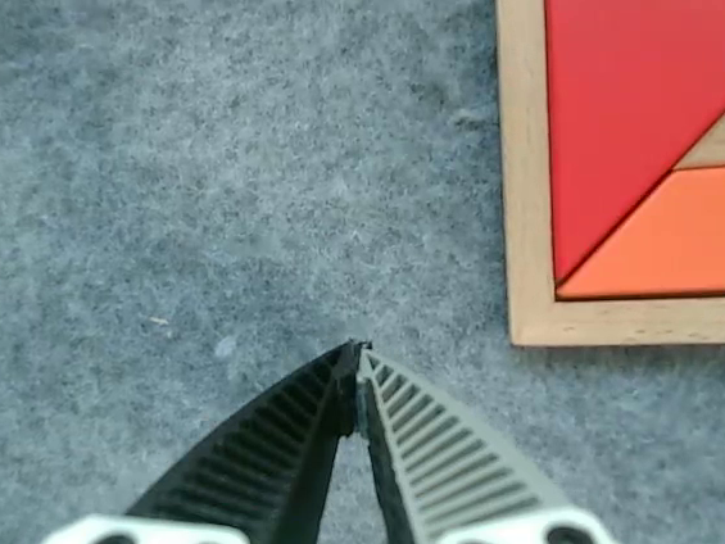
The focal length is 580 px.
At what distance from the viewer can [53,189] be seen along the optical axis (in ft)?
0.512

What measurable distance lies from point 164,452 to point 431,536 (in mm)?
101

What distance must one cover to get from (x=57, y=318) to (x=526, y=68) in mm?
134

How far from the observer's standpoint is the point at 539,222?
12.8 centimetres

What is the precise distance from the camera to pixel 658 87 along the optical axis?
0.121 metres

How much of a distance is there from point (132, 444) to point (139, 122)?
0.085 meters

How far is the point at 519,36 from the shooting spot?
0.417 feet

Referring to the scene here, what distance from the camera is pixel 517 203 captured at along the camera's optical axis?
12.8 cm

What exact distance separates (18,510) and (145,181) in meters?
0.099

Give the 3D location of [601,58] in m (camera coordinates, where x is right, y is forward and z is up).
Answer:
(0.051, 0.123, 0.045)

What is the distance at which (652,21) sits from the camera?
0.396 feet

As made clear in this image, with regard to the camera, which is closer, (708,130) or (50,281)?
(708,130)

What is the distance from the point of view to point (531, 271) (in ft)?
0.421

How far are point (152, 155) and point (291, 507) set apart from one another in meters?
0.101

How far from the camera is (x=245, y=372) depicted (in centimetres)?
15.0

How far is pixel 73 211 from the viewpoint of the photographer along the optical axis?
6.11 inches

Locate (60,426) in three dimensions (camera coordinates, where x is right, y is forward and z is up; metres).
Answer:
(-0.082, 0.159, -0.042)

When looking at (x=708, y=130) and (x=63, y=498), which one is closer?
(x=708, y=130)

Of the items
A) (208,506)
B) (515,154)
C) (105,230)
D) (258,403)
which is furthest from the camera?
(105,230)

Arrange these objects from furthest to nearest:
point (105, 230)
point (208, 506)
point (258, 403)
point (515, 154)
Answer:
point (105, 230) → point (515, 154) → point (258, 403) → point (208, 506)

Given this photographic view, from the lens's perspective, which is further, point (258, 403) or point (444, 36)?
point (444, 36)

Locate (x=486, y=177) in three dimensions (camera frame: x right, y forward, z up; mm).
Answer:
(30, 138, 22)
